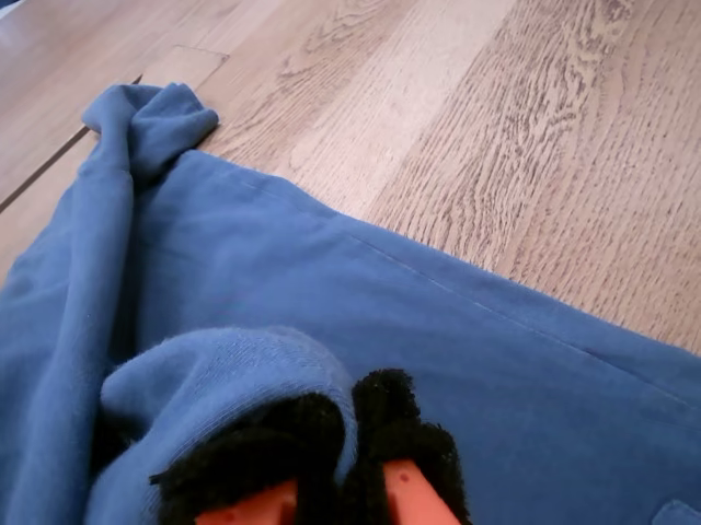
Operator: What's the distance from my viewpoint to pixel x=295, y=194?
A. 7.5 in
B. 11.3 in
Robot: A
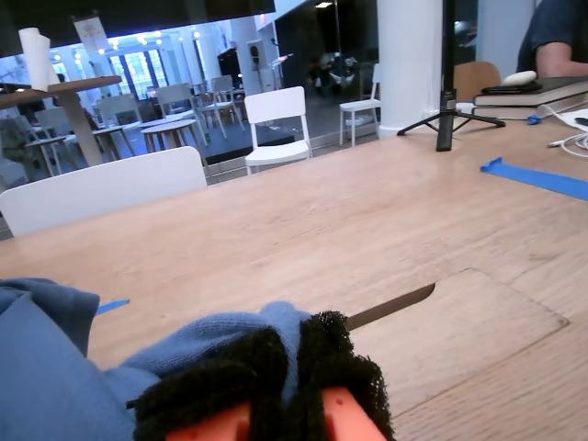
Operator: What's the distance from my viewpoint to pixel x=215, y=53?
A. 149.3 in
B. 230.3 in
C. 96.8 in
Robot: C
